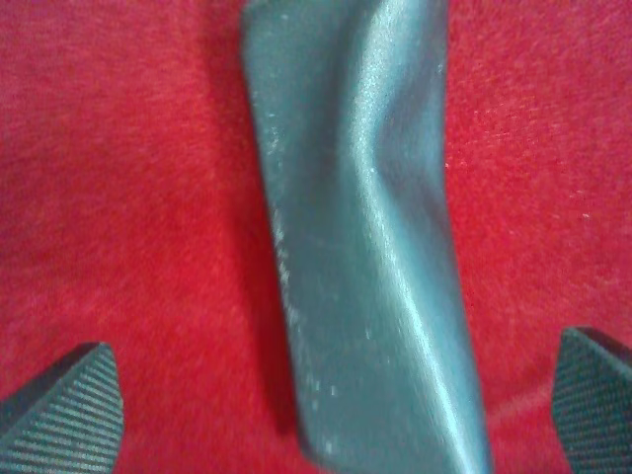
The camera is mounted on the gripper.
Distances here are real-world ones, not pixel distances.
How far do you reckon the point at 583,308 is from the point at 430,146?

approx. 9.1 cm

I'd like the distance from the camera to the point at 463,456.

approx. 19.5 cm

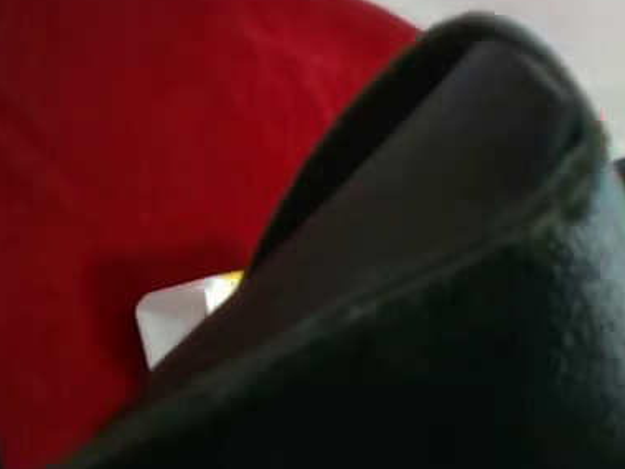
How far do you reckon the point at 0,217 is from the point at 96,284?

approx. 4.4 cm

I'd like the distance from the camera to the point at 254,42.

approx. 50.1 cm

